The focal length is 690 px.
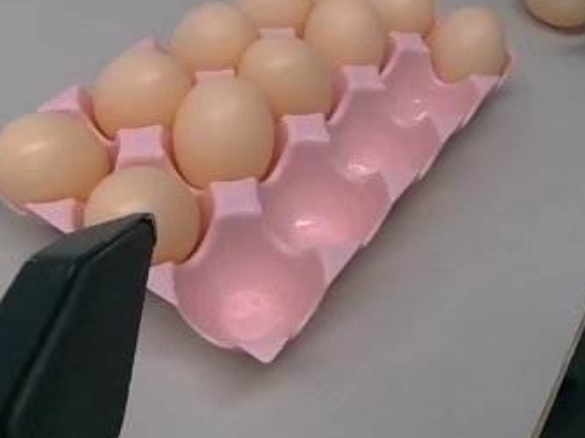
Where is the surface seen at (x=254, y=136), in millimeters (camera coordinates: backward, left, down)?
(-254, 14, -30)

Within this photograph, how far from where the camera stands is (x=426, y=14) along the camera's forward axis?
0.335 metres

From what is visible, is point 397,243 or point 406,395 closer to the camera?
point 406,395

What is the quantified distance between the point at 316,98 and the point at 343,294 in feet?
0.267

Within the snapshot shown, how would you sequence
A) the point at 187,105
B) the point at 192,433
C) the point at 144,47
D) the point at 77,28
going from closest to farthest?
1. the point at 192,433
2. the point at 187,105
3. the point at 144,47
4. the point at 77,28

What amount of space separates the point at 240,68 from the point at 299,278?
9.3cm

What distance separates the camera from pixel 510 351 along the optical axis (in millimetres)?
245

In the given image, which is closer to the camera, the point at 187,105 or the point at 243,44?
the point at 187,105

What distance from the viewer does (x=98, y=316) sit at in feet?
0.264

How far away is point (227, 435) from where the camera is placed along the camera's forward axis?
0.215 metres

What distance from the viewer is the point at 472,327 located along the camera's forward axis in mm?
251

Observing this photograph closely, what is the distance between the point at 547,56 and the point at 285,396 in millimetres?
267

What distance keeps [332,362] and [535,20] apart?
0.933ft

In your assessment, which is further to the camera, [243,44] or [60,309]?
[243,44]

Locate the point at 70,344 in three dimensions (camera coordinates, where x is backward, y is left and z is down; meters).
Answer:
(-0.072, 0.023, 0.013)

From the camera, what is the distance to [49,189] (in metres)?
0.237

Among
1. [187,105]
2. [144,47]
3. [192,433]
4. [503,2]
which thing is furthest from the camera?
[503,2]

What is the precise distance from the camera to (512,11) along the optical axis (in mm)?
420

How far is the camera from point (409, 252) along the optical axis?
27.5 centimetres

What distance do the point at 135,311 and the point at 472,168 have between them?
0.795 ft

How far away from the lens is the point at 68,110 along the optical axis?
0.872 ft

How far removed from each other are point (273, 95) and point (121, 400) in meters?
0.196

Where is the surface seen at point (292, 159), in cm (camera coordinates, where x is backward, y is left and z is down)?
(-26.3, 0.0, -2.3)
